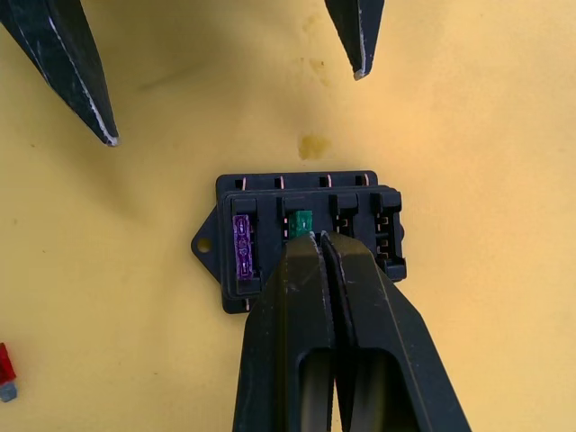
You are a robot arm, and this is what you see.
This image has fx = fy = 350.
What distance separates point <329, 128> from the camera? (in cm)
14.8 cm.

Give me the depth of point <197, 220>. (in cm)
Estimated at 13.2 cm.

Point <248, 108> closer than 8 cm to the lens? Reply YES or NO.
NO

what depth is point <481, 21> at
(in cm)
Looks like 16.7 cm.

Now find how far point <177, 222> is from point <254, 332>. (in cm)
7.7 cm or so.

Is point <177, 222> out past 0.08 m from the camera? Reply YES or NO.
YES

